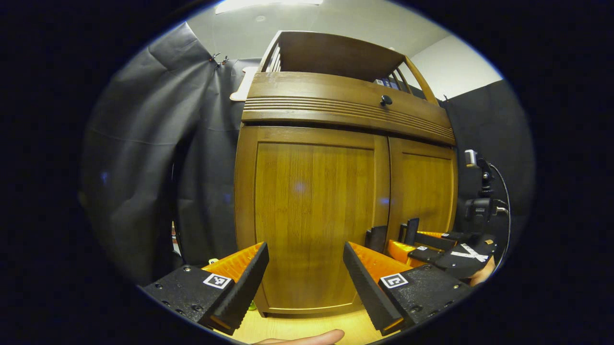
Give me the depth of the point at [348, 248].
Close to 0.136 m.
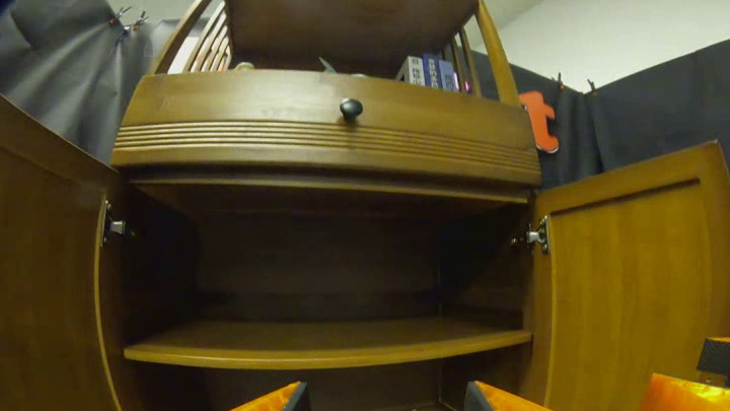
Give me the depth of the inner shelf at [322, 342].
Close to 0.386 m.
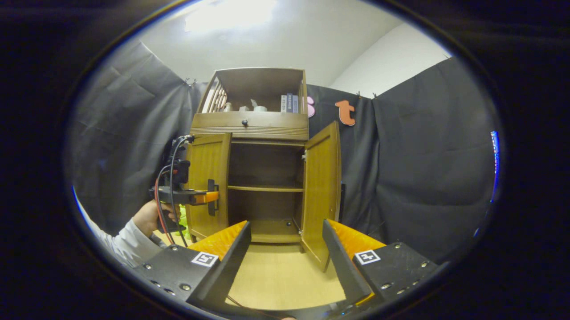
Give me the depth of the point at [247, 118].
Close to 0.634 m.
